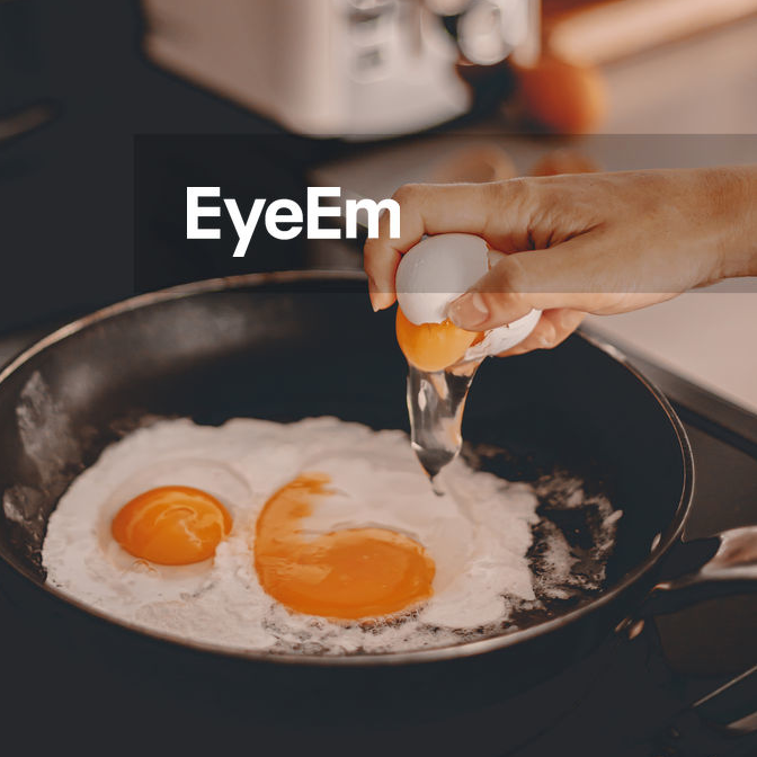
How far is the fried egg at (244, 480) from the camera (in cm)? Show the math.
Edge pixels: (45, 535), (532, 535)
Physical size ≈ 22.5 cm
Size in the image = 532 - 45 = 487 px
Focal length ≈ 1470 px
Distance = focal length * physical size / size in the image = 1470 * 22.5 / 487 = 67.9 cm
